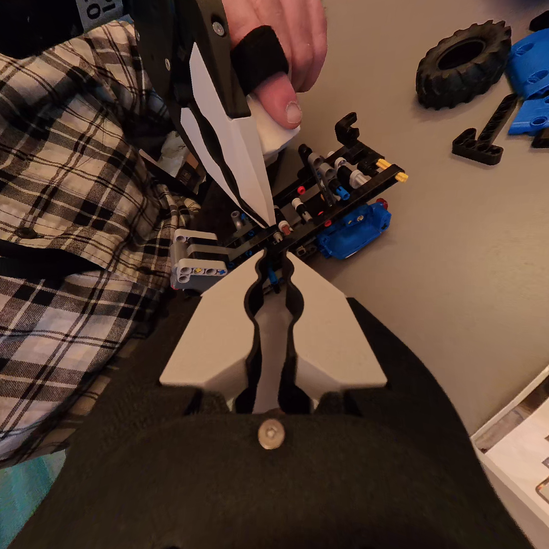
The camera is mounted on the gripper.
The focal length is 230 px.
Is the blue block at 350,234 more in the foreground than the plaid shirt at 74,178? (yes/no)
yes
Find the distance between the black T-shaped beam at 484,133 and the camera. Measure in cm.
15.1
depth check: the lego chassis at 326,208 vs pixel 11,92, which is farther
pixel 11,92
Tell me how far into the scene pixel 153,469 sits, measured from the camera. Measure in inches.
1.7
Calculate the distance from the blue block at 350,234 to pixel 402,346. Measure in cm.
10.3
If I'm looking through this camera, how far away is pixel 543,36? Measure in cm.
15.4
